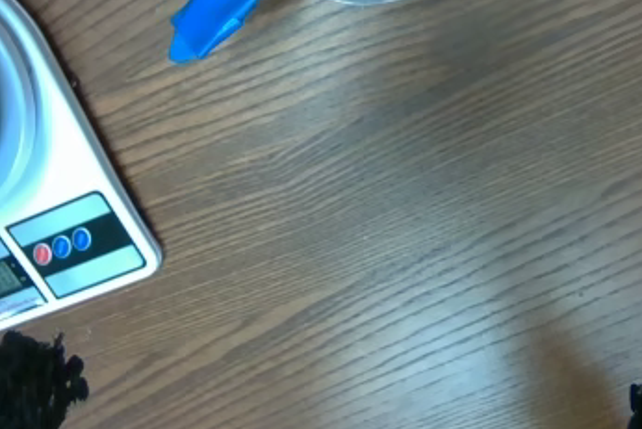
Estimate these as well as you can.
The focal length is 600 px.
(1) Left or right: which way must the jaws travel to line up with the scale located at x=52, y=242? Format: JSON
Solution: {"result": "left"}
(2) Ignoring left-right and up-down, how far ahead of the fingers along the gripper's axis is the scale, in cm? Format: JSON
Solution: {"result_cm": 22.8}
